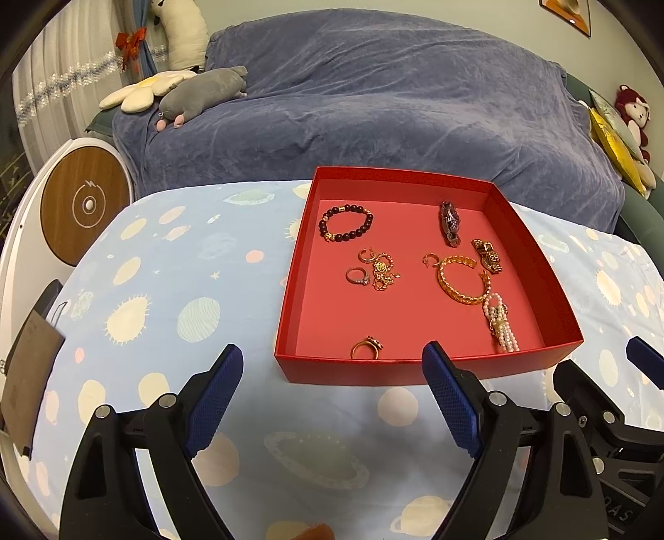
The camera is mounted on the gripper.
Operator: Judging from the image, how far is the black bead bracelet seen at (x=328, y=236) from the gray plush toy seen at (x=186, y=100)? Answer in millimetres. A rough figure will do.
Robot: 971 mm
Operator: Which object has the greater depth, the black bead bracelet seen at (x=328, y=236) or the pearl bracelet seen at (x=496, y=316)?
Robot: the black bead bracelet
